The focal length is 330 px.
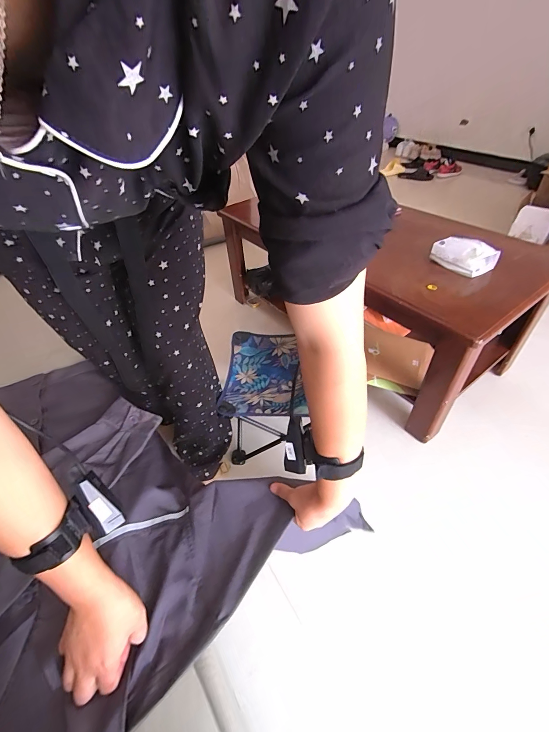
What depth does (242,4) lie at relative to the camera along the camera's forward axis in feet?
0.477

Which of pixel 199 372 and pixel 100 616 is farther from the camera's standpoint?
pixel 199 372

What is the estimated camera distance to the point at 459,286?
865 mm

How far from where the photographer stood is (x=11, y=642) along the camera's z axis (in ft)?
1.334

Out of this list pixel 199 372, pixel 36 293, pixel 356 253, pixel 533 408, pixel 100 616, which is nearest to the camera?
pixel 356 253

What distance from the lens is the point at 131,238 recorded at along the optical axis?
47.7 centimetres

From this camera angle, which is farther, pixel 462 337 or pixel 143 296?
pixel 462 337

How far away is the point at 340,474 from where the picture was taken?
1.263 ft

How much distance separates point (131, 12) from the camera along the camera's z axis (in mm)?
136

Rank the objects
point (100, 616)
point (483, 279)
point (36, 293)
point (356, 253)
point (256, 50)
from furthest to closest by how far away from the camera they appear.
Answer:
point (483, 279)
point (36, 293)
point (100, 616)
point (356, 253)
point (256, 50)

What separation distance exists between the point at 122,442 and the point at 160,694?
14.34 inches

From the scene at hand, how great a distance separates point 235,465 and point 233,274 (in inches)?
33.26

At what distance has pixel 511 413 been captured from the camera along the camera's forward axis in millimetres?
1072

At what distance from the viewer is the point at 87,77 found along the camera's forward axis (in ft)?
0.485

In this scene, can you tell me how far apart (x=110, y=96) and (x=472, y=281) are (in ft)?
2.981

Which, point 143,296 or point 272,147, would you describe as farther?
point 143,296

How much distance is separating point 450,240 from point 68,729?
111.4 centimetres

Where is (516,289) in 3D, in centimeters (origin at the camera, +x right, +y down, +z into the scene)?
(60.0, -19.1, 81.3)

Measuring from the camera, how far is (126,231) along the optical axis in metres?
0.472

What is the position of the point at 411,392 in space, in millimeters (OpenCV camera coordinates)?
(389, 77, 932)

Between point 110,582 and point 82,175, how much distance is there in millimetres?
402

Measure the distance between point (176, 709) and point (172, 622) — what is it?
0.259 ft

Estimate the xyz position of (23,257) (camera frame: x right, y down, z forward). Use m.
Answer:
(-0.347, -0.150, 0.454)
